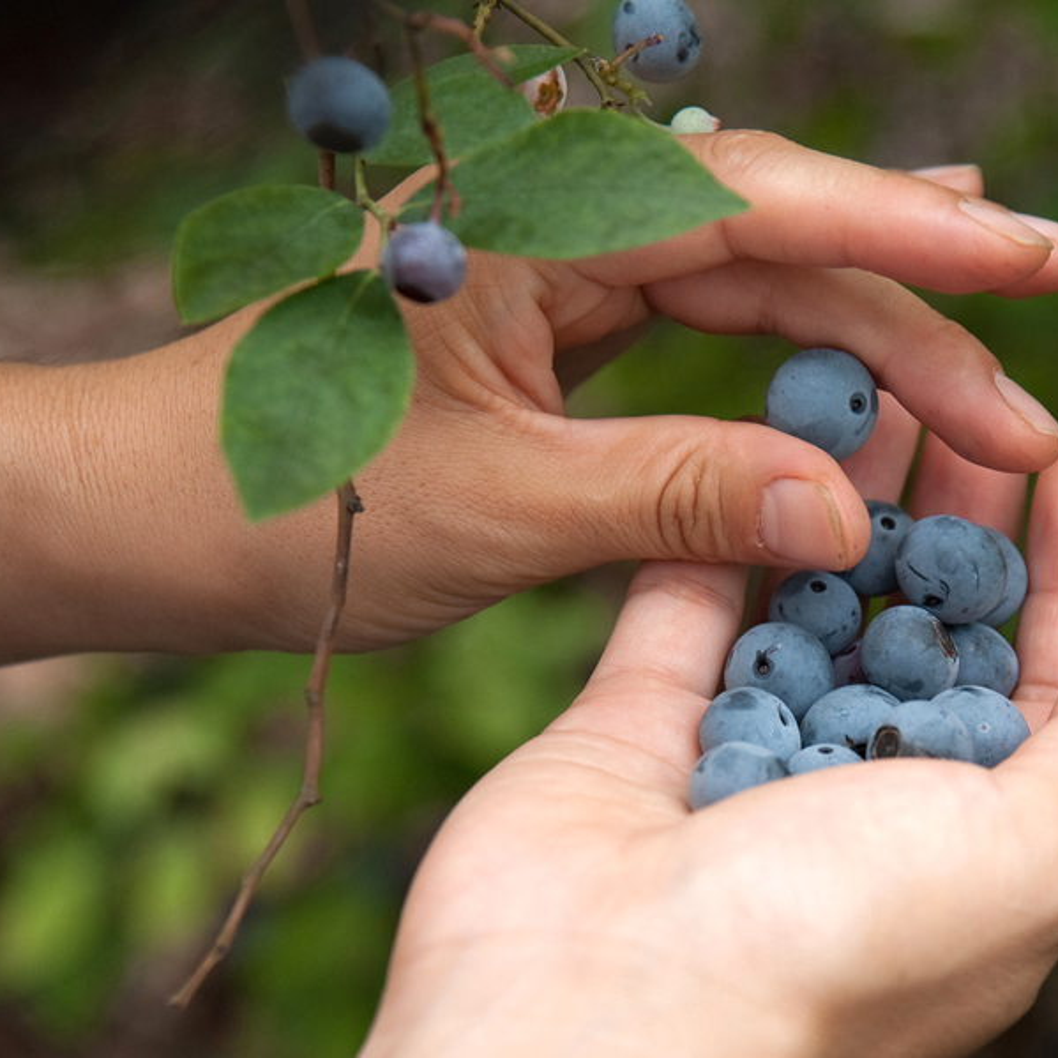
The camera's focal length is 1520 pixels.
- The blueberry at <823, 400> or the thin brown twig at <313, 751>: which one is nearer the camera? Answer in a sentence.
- Depth-wise, of the blueberry at <823, 400> and the thin brown twig at <313, 751>, the nearer is the thin brown twig.
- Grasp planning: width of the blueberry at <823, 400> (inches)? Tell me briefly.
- Width-wise, the blueberry at <823, 400> comes in at 0.7 in.
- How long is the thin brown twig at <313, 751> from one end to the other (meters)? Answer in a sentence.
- Taking its longest dimension, the thin brown twig at <313, 751> measures about 0.075 m.
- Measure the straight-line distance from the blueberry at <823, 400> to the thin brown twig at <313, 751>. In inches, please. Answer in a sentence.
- Between the blueberry at <823, 400> and the thin brown twig at <313, 751>, the distance is 4.6 in.
